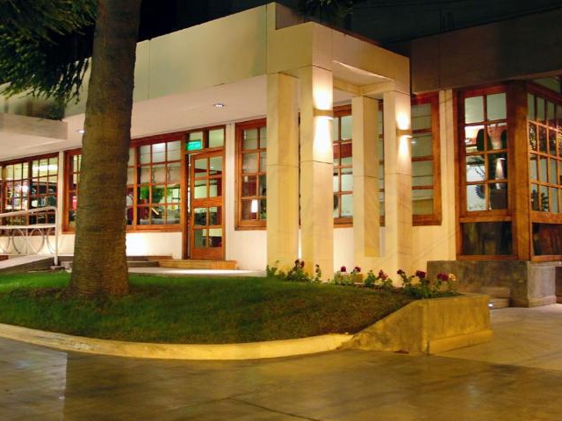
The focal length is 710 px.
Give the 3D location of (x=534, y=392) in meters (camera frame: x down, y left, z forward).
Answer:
(1.58, -2.19, 6.37)

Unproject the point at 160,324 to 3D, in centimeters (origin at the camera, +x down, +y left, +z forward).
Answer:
(142, 151, 890)

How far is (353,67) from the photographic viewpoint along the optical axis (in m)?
13.2

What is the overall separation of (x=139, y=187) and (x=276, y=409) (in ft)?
50.8

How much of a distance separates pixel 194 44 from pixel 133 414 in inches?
394

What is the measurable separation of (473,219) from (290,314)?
6337 mm

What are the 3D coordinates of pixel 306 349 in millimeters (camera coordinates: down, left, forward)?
(1605, -284, 8312)

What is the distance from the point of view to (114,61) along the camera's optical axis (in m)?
10.2

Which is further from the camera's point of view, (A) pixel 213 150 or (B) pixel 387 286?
(A) pixel 213 150

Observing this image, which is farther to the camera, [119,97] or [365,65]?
[365,65]

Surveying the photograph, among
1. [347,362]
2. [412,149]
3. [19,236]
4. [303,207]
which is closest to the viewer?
[347,362]

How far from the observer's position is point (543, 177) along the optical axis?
1433 centimetres

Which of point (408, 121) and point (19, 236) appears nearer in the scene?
point (408, 121)

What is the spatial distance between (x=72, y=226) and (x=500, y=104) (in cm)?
1376

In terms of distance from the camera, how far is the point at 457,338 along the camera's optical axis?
8964 millimetres

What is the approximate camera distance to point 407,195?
14300 millimetres

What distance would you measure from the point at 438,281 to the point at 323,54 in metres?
4.85

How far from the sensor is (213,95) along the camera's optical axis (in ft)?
47.9

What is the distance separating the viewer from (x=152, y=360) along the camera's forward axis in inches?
312

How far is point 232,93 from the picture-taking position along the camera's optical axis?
14528 millimetres

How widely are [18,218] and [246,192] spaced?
10.2 metres

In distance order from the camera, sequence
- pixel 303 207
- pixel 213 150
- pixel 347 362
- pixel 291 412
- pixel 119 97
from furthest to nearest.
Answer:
pixel 213 150, pixel 303 207, pixel 119 97, pixel 347 362, pixel 291 412

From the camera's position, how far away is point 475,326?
9420mm
